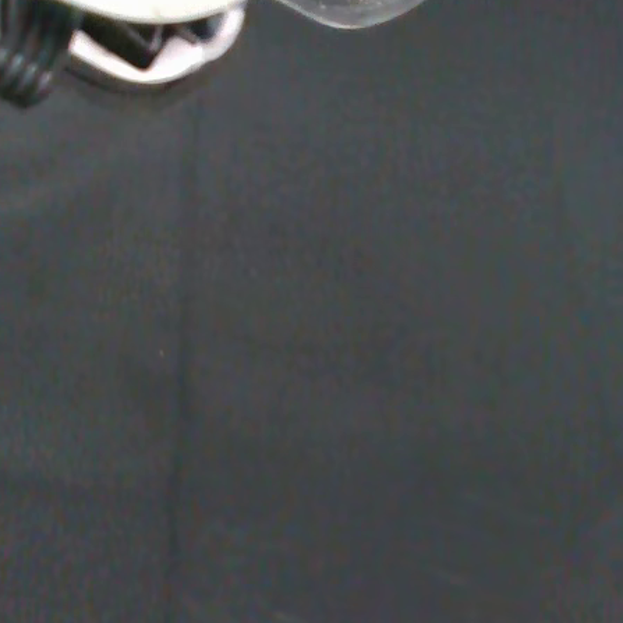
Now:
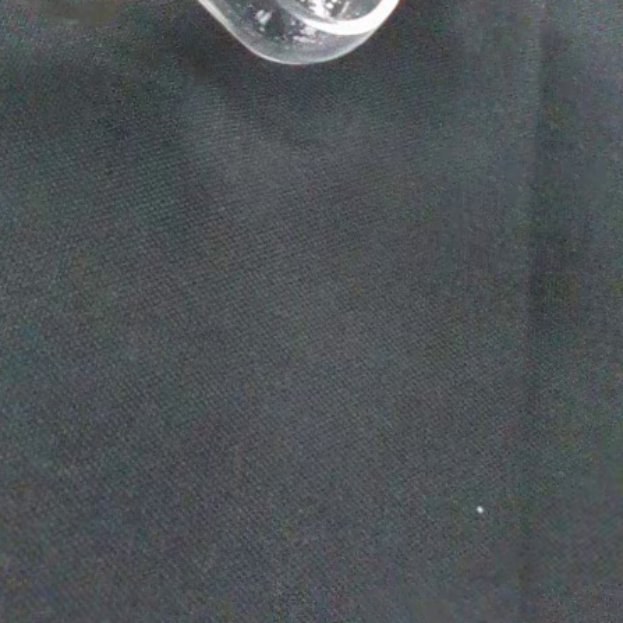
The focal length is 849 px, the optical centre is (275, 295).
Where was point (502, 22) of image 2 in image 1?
[177, 143]
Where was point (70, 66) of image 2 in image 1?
out of view
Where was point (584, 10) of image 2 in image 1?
[219, 136]
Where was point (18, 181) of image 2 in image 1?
out of view
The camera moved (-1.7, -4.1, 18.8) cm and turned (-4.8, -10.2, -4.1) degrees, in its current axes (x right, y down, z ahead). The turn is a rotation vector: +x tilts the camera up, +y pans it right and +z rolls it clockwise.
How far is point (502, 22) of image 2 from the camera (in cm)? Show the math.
Same point in image 1: (177, 143)
Lens distortion: small
Without the rotation = (177, 143) rotated by (4.8, 10.2, 4.1) degrees = (342, 68)
Shift in x = 342 - 502 = -160 px
Pixels from centre = 342 - 275 = 67 px
Depth = (focal length * move right - pixels from centre * move ahead) / shift = (849 * (-1.7) - 67 * 18.8) / (-160) = (-1443.3 - 1259.6) / (-160) = -2702.9 / (-160) = 16.9 cm
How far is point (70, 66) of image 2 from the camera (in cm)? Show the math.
Same point in image 1: out of view, so can't triangulate
Depth ~ 13.8 cm
